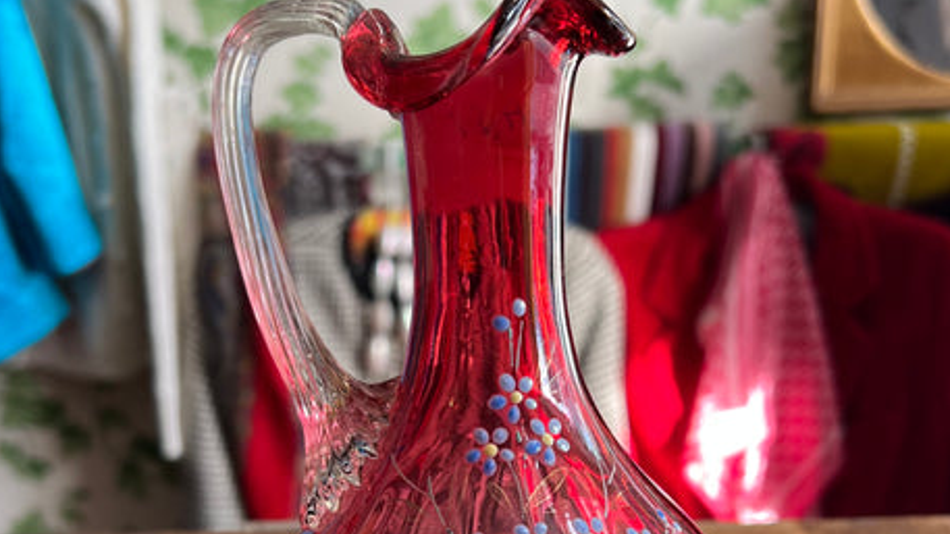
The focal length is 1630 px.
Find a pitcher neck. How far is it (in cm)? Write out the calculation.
Pixel: (491, 223)
Edges: (483, 377), (520, 40)
Apparent size = √((520 − 483)² + (377 − 40)²) = 339 px
Actual size ≈ 7.8 cm
Depth = focal length × actual size / apparent size = 1630 × 7.8 / 339 = 37.5 cm
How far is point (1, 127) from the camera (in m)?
0.96
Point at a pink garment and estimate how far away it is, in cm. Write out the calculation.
Pixel: (761, 362)
Edges: (757, 154), (766, 520)
Apparent size = √((766 − 757)² + (520 − 154)²) = 366 px
Actual size ≈ 25.7 cm
Depth = focal length × actual size / apparent size = 1630 × 25.7 / 366 = 114.5 cm
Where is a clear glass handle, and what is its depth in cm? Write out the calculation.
Pixel: (267, 267)
Edges: (250, 13), (333, 508)
Apparent size = √((333 − 250)² + (508 − 13)²) = 502 px
Actual size ≈ 12.4 cm
Depth = focal length × actual size / apparent size = 1630 × 12.4 / 502 = 40.3 cm
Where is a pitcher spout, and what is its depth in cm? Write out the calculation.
Pixel: (483, 46)
Edges: (348, 75), (610, 9)
Apparent size = √((610 − 348)² + (75 − 9)²) = 270 px
Actual size ≈ 5.9 cm
Depth = focal length × actual size / apparent size = 1630 × 5.9 / 270 = 35.6 cm
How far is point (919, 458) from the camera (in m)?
1.13
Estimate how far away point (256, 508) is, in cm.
116.1
